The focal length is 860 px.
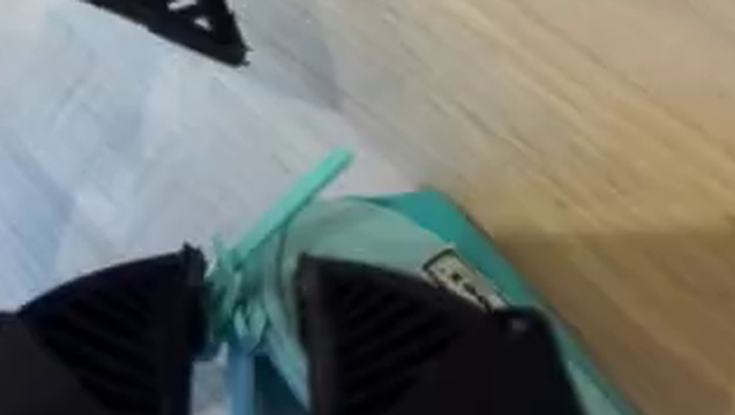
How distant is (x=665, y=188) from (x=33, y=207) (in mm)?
220

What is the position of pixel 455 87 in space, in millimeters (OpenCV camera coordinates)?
(28, -39, 288)

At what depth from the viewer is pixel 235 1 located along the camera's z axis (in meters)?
0.31

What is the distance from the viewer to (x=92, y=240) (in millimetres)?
308

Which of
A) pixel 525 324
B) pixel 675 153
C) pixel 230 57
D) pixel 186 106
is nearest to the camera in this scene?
pixel 525 324

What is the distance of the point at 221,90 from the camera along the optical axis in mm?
305

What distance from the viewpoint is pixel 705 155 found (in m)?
0.27

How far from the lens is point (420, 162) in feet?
0.94

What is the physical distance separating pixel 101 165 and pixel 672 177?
7.61 inches

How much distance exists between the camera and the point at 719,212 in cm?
26.8

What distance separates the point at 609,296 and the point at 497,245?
0.04 metres

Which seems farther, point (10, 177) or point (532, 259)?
point (10, 177)

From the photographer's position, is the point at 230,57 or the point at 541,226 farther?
the point at 541,226

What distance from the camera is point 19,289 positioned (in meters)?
0.31

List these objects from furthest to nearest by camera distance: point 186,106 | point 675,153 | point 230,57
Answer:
point 186,106
point 675,153
point 230,57

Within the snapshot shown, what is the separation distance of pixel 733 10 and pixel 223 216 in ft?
0.56

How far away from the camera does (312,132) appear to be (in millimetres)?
297

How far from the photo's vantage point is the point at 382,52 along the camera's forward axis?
0.29 meters

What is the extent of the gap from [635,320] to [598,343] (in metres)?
0.01

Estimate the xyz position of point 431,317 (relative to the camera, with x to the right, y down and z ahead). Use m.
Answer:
(0.011, 0.019, 0.151)

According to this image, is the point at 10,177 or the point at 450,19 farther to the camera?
the point at 10,177

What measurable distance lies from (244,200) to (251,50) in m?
0.05

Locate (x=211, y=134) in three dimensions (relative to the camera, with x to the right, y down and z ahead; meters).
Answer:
(-0.056, -0.026, 0.304)
